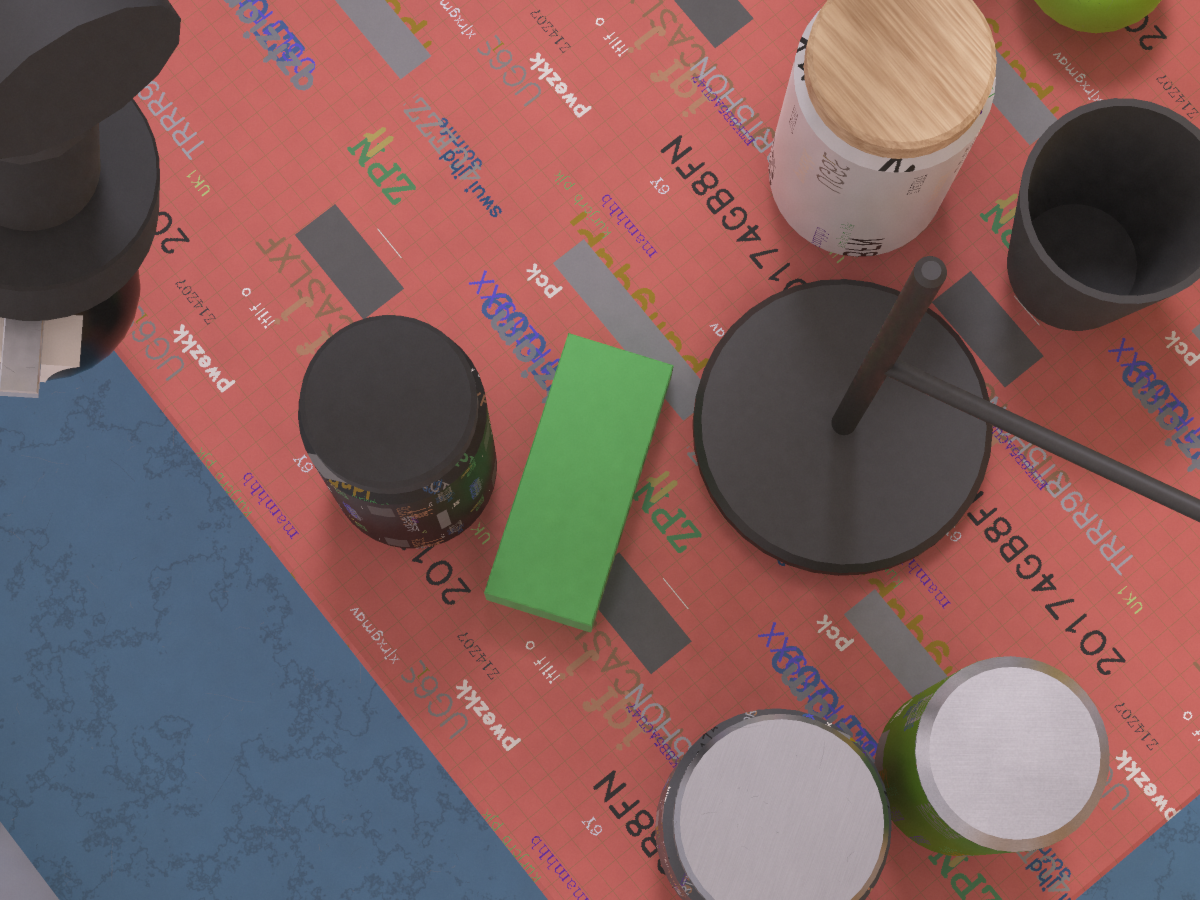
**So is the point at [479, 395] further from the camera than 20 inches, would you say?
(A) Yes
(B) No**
(A)

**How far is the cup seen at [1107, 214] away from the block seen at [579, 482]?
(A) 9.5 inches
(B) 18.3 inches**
(A)

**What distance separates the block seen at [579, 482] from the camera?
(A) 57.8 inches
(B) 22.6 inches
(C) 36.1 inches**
(C)

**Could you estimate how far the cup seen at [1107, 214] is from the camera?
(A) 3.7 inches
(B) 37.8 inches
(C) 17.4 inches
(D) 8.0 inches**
(B)

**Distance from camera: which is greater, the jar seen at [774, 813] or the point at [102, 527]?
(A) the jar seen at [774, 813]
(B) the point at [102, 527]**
(B)

